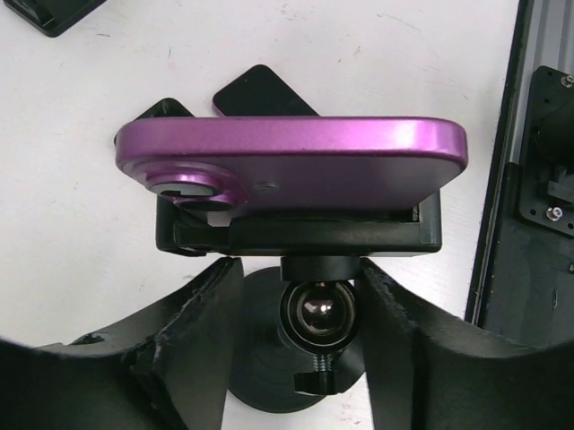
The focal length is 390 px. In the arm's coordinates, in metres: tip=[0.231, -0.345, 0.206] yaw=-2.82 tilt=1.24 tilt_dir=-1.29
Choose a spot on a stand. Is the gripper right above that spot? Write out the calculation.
Stand: pixel (309, 235)
Spot straight below the gripper: (296, 267)
Error right in the picture ≈ 0.000 m
Error up in the picture ≈ 0.001 m
Picture right, in the arm's axes = (cos(yaw), sin(yaw)) = (cos(-2.82), sin(-2.82)) = (-0.949, -0.316)
Picture up, in the arm's axes = (-sin(yaw), cos(yaw)) = (0.316, -0.949)
Move = error right × picture right + error up × picture up = 0.000 × (-0.949, -0.316) + 0.001 × (0.316, -0.949) = (0.000, -0.001) m
Target = tip + move = (0.231, -0.345) + (0.000, -0.001) = (0.231, -0.346) m
Length of the move = √(0.000² + (-0.001)²) = 0.001 m
Lined up (within 0.02 m)? 0.001 < 0.02, so yes
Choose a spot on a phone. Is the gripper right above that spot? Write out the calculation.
Phone: pixel (291, 157)
Spot straight below the gripper: (296, 267)
Error right in the picture ≈ -0.009 m
Error up in the picture ≈ 0.004 m
Picture right, in the arm's axes = (cos(yaw), sin(yaw)) = (cos(-2.82), sin(-2.82)) = (-0.949, -0.316)
Picture up, in the arm's axes = (-sin(yaw), cos(yaw)) = (0.316, -0.949)
Move = error right × picture right + error up × picture up = -0.009 × (-0.949, -0.316) + 0.004 × (0.316, -0.949) = (0.010, -0.001) m
Target = tip + move = (0.231, -0.345) + (0.010, -0.001) = (0.241, -0.346) m
Length of the move = √(0.010² + (-0.001)²) = 0.010 m
Lined up (within 0.02 m)? 0.010 < 0.02, so yes
